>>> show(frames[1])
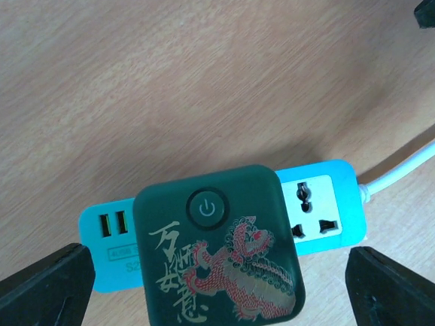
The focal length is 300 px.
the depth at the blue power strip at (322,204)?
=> ~0.165 m
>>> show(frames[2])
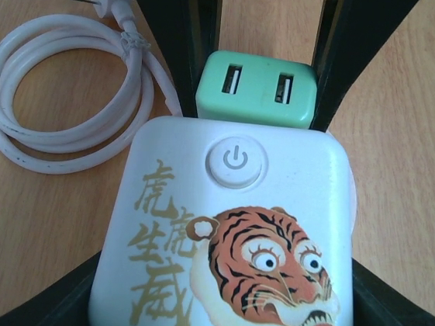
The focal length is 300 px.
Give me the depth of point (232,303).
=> ~0.062 m
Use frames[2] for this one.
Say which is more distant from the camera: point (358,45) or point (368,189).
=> Point (368,189)
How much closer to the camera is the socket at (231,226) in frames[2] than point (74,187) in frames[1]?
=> 0.129 m
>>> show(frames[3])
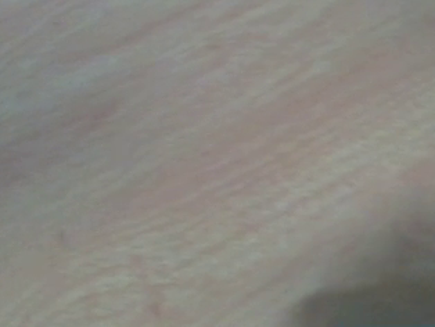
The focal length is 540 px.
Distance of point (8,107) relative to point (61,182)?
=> ~0.050 m
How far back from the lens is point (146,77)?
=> ~0.286 m
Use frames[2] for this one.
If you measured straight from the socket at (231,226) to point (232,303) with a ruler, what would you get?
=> ~0.015 m
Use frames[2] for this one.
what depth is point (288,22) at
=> ~0.207 m
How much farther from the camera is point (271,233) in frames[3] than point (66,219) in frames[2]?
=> 0.108 m
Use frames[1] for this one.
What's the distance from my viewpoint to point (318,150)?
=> ~0.197 m
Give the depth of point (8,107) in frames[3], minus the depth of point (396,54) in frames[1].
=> 0.078 m
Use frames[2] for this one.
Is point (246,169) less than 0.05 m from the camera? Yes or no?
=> No
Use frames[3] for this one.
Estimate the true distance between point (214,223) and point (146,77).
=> ~0.085 m
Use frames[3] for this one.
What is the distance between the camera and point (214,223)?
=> ~0.269 m
